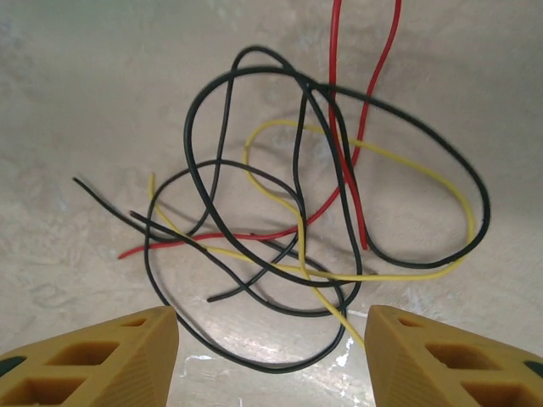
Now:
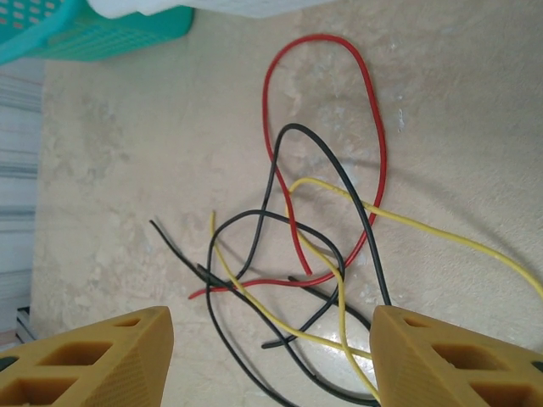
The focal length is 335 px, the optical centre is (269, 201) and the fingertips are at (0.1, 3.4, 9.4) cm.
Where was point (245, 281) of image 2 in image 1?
[195, 236]
